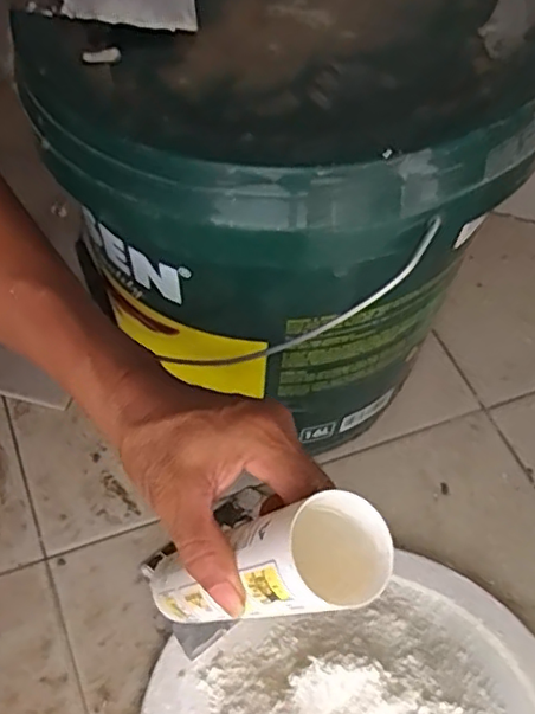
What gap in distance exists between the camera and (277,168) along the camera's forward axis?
318 millimetres

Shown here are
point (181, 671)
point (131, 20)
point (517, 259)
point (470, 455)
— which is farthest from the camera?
point (517, 259)

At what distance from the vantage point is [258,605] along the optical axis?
315mm

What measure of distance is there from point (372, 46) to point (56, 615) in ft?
1.439

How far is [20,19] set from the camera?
380 mm

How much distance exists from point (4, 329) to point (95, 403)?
7.2 cm

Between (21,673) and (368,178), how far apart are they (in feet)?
1.393

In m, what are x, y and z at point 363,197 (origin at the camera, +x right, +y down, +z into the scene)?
(0.041, -0.069, 0.329)

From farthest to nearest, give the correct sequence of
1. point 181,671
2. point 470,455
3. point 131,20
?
point 470,455, point 181,671, point 131,20

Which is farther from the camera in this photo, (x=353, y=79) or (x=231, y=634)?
(x=231, y=634)

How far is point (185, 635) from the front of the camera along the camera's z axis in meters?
0.489

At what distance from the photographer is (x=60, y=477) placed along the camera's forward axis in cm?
58.7

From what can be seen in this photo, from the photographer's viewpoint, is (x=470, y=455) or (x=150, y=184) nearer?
(x=150, y=184)

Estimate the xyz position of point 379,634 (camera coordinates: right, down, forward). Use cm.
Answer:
(8.1, 20.2, 49.6)

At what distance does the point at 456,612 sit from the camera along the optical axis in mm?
518

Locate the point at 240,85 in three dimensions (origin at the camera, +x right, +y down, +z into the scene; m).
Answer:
(-0.015, -0.133, 0.369)

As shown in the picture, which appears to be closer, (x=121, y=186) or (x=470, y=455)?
(x=121, y=186)

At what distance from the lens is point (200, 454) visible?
0.331 meters

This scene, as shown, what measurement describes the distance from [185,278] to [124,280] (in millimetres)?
64

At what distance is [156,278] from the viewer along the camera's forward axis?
41.8 centimetres

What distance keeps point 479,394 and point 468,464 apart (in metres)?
0.073

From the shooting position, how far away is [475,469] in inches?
24.25

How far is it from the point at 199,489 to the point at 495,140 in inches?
8.11
